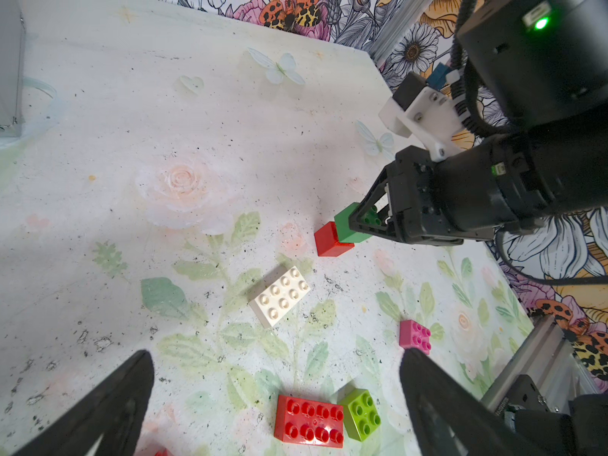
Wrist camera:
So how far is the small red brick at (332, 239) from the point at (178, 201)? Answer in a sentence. Going straight from the small red brick at (332, 239) to the point at (178, 201) covers 0.186 m.
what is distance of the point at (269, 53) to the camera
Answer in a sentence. As far as I can tell, the point at (269, 53) is 0.480 m from the camera.
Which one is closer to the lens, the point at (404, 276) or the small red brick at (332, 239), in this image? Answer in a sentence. In the depth comparison of the point at (404, 276) and the small red brick at (332, 239), the closer one is the small red brick at (332, 239).
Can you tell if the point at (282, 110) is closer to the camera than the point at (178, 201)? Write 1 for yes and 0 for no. 0
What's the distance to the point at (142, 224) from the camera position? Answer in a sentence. Relative to the camera, the point at (142, 224) sits at a depth of 0.248 m.
